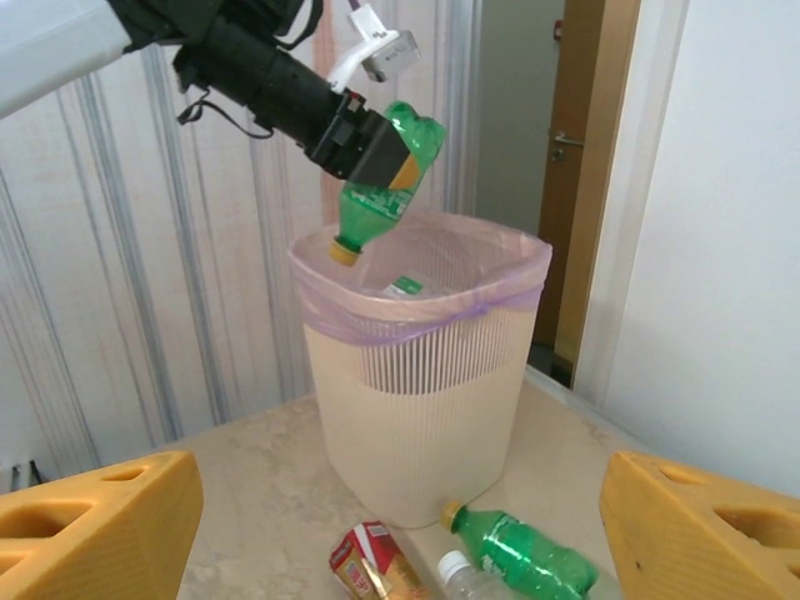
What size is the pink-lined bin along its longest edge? Along its longest axis, the pink-lined bin measures 36.9cm.
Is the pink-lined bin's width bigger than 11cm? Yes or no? yes
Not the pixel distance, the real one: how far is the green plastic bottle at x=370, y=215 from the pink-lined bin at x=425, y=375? The pink-lined bin lies at a distance from the green plastic bottle of about 15.7cm.
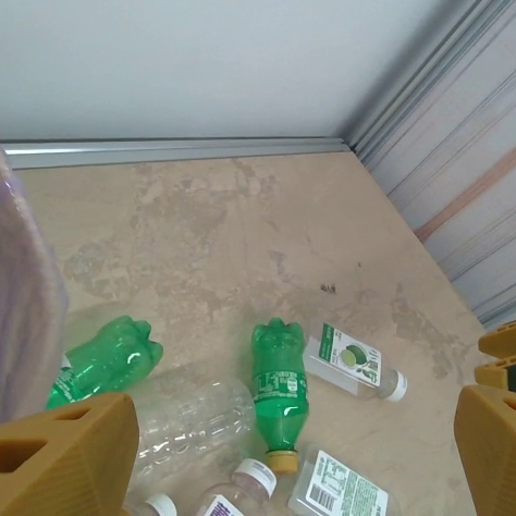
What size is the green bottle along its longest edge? Along its longest axis, the green bottle measures 14.4cm.
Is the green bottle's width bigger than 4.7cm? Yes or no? yes
